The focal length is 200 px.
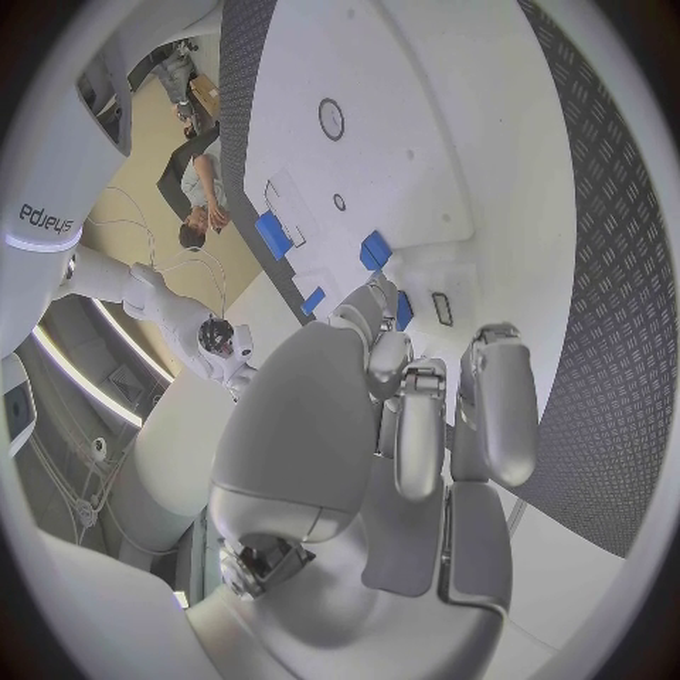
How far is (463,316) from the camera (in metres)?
0.109

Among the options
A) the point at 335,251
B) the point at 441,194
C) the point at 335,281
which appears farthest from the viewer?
the point at 335,281

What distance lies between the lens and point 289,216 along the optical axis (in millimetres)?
185

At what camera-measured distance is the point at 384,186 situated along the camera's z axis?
3.79 inches

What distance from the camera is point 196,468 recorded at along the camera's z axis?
1207 mm

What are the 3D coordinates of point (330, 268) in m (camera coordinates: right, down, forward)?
(-0.015, -0.070, 0.228)

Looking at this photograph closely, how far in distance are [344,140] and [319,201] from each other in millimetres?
64

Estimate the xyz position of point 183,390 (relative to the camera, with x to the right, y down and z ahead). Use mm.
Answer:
(-1353, 338, 1275)

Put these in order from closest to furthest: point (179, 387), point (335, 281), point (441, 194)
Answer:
point (441, 194) → point (335, 281) → point (179, 387)

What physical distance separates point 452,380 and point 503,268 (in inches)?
4.38

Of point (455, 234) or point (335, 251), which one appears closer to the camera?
point (455, 234)

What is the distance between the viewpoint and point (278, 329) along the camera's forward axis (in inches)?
58.25

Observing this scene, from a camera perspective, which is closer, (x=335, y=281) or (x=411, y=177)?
(x=411, y=177)

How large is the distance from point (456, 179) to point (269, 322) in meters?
1.564

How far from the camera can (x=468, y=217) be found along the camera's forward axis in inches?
2.94

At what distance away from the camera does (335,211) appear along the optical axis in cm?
14.5

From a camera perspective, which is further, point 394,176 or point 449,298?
point 449,298

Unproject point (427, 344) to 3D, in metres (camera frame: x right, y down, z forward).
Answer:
(0.079, 0.003, 0.170)

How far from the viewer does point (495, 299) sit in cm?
9.1

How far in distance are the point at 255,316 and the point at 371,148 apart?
62.62 inches

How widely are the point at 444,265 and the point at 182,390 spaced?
74.30 inches

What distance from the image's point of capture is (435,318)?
132mm

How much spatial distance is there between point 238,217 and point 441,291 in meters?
0.545
